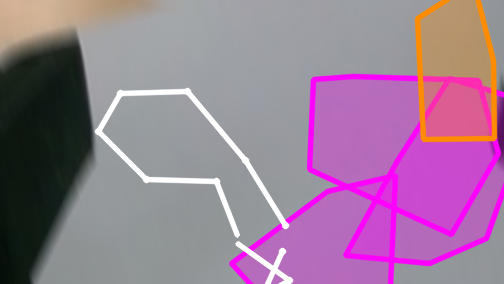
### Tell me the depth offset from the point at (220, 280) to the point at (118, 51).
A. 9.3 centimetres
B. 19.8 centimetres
A. 9.3 centimetres

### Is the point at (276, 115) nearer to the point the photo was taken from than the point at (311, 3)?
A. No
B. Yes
B. Yes

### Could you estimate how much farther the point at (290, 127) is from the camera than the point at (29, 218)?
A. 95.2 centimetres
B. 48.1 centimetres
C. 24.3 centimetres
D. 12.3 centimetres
C. 24.3 centimetres

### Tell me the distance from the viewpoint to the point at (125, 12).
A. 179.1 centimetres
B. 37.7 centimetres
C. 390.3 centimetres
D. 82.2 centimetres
B. 37.7 centimetres

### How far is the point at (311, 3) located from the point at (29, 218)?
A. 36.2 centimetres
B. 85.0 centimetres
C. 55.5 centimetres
A. 36.2 centimetres

